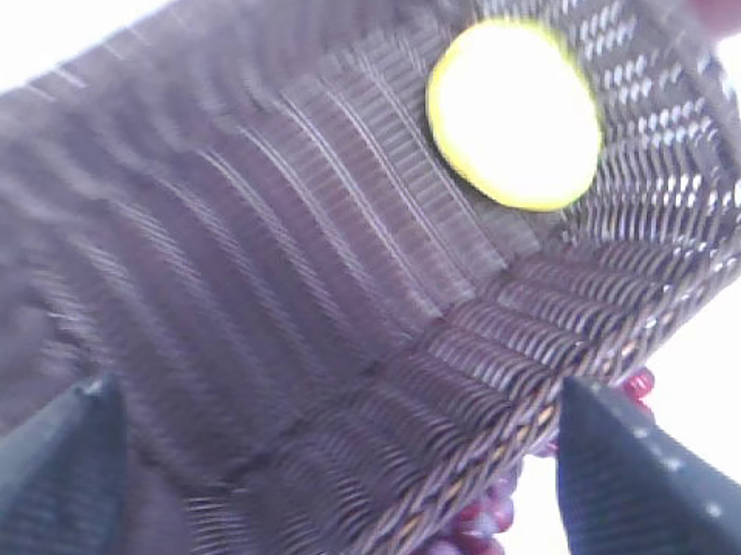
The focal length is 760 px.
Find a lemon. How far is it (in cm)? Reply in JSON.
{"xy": [512, 105], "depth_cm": 38.5}
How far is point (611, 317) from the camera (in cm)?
32.1
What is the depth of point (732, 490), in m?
0.09
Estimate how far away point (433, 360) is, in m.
0.37
